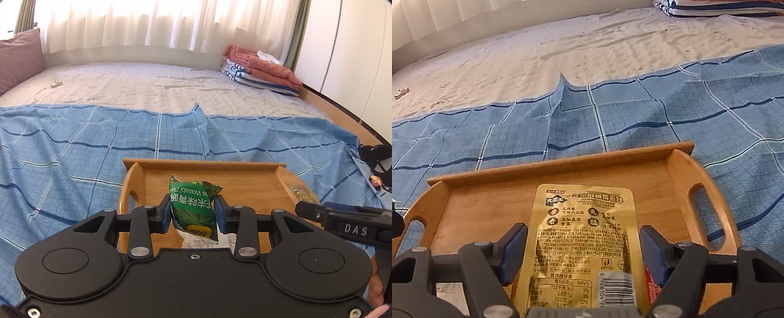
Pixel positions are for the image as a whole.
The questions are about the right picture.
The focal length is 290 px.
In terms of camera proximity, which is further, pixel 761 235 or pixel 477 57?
pixel 477 57

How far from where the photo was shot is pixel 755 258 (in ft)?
0.25

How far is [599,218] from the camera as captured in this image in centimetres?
14.9

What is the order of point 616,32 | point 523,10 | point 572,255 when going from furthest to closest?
point 523,10, point 616,32, point 572,255

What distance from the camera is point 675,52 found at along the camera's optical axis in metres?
0.69

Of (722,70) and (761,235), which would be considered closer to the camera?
(761,235)

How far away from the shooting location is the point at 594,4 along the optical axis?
1.31 m

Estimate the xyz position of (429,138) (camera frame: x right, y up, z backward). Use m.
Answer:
(-0.329, 0.044, -0.539)

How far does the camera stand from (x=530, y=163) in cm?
37.5

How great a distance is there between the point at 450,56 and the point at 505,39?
28.9 cm

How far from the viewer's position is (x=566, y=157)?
39.8cm

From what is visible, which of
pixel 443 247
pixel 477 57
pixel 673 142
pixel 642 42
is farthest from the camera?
pixel 477 57

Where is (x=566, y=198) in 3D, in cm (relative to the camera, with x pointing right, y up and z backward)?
(-1.2, -2.2, -16.2)

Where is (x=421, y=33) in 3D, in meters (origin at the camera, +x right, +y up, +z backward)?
(-0.909, 0.695, -1.300)

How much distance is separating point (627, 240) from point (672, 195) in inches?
7.43

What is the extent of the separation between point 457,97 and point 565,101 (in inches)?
15.13

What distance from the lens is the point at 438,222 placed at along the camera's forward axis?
333 millimetres

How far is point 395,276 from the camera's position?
68 mm

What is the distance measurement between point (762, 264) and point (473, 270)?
0.09 meters

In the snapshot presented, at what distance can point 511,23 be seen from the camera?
134.2 centimetres

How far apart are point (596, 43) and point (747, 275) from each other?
0.90 metres

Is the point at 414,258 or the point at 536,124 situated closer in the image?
the point at 414,258
